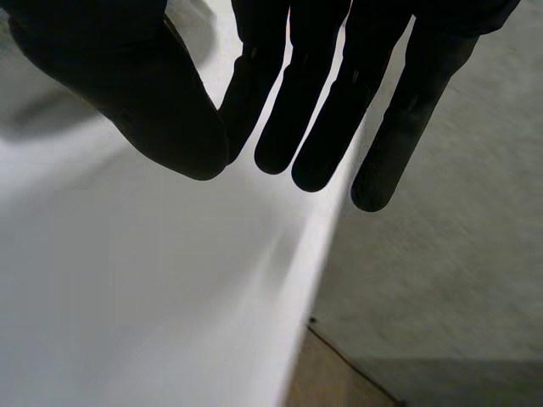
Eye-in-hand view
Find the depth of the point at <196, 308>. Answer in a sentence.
Judging by eye, the point at <196, 308> is 148 millimetres from the camera.
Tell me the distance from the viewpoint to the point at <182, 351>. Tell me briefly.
The point at <182, 351> is at a depth of 136 millimetres.
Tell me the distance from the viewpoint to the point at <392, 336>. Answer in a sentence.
Seen from the camera, the point at <392, 336> lies at a depth of 1022 millimetres.
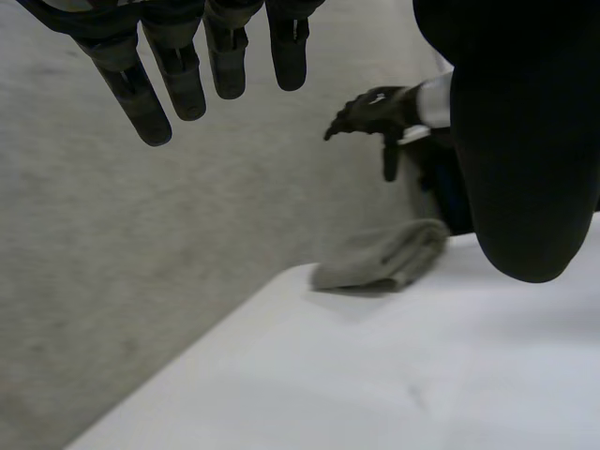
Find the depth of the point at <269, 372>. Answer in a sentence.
Judging by eye, the point at <269, 372> is 508 millimetres from the camera.
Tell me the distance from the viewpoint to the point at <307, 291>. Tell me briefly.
The point at <307, 291> is at a depth of 741 millimetres.
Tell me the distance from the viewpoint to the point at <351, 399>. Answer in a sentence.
Seen from the camera, the point at <351, 399> lies at a depth of 387 millimetres.
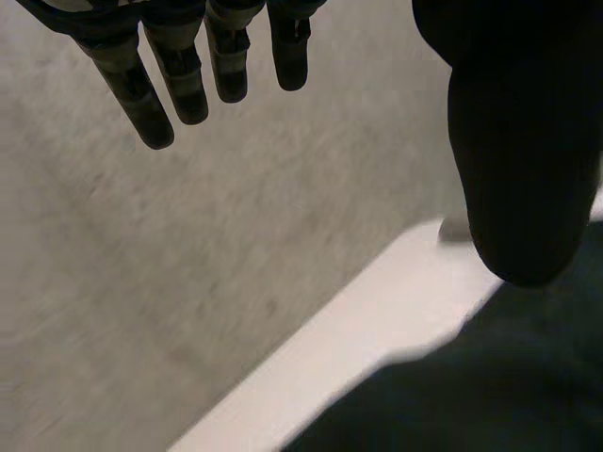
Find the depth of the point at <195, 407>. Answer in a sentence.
Judging by eye, the point at <195, 407> is 607 millimetres from the camera.
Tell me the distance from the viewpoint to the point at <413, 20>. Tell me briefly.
The point at <413, 20> is at a depth of 1175 millimetres.
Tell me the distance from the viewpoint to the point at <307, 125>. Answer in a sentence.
Seen from the camera, the point at <307, 125> lies at a depth of 855 millimetres.
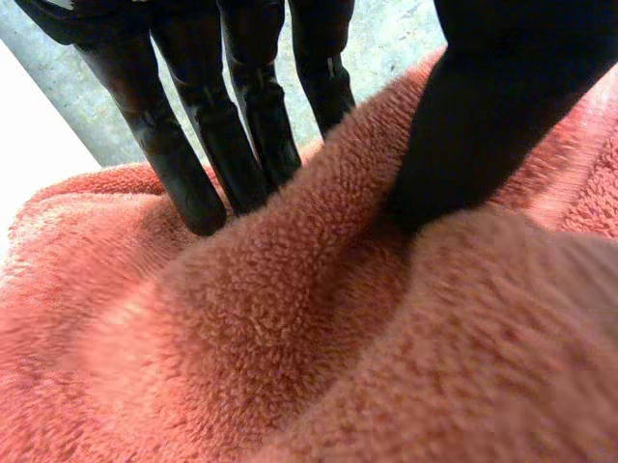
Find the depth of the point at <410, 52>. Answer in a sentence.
Judging by eye, the point at <410, 52> is 466 millimetres from the camera.
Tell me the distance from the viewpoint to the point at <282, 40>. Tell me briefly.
The point at <282, 40> is at a depth of 446 millimetres.
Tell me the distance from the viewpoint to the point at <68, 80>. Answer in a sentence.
Seen from the camera, the point at <68, 80> lies at a depth of 422 millimetres.
